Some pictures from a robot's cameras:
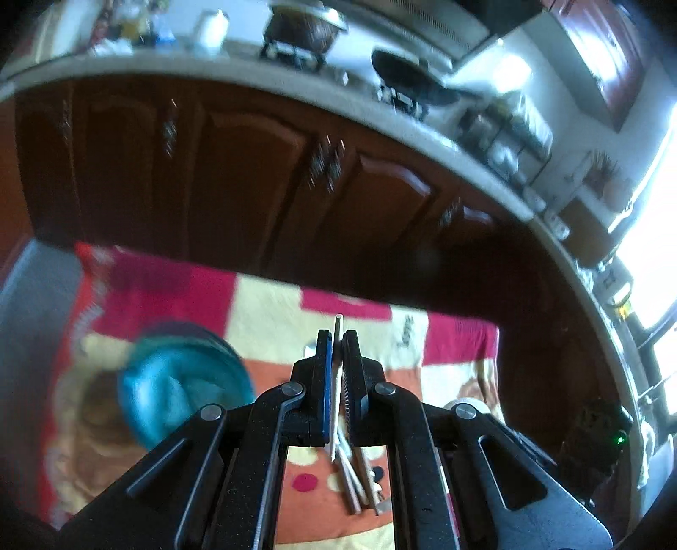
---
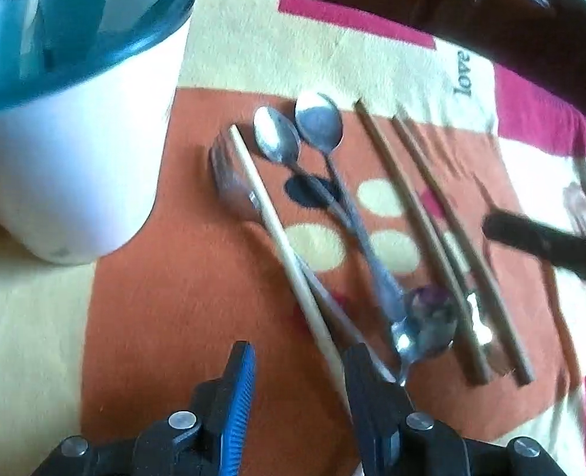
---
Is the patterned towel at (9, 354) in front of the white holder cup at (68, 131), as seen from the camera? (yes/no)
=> No.
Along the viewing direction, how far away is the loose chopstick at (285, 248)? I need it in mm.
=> 189
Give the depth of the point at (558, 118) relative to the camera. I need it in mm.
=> 371
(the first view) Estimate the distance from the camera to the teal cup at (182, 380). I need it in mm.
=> 205
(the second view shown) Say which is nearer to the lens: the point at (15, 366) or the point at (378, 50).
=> point at (15, 366)
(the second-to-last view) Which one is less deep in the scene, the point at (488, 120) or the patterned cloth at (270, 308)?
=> patterned cloth at (270, 308)
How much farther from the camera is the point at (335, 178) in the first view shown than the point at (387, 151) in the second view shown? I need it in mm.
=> 389
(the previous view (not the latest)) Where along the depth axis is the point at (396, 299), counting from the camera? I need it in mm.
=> 1104
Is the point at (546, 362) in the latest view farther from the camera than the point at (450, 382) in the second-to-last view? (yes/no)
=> No.
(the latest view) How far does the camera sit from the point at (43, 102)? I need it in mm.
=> 74
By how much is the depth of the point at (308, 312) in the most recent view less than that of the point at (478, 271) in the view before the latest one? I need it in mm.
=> 829
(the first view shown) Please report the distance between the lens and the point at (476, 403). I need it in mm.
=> 444
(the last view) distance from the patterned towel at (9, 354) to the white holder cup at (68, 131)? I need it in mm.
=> 117
